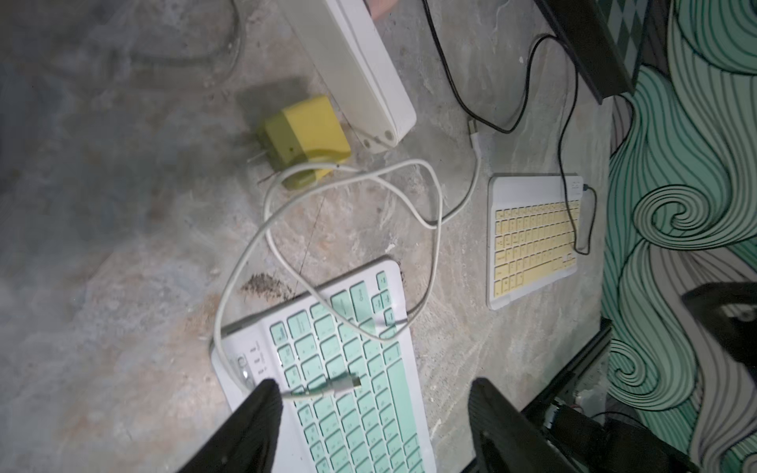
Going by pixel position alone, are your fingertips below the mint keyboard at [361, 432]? No.
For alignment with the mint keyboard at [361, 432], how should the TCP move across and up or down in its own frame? Move 10 mm to the left and 155 mm down.
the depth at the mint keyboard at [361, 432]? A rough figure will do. It's 231 mm away.
